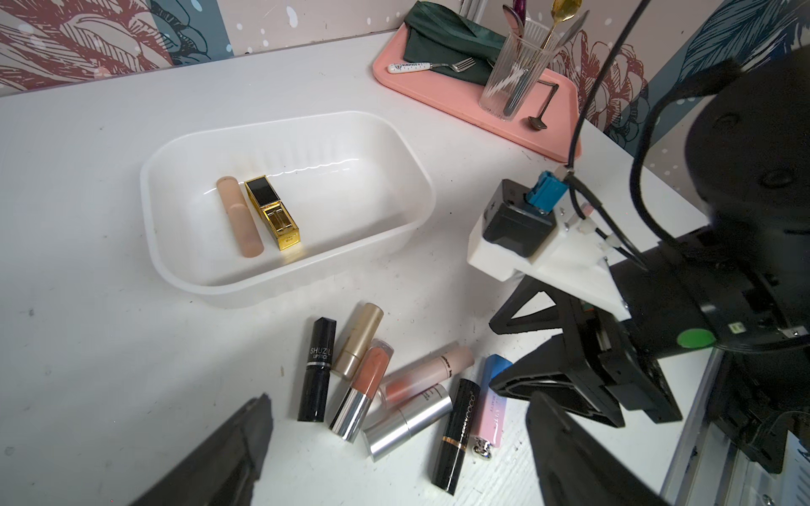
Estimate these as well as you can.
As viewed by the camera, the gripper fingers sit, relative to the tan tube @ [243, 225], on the right.
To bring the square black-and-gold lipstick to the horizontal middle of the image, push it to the right.
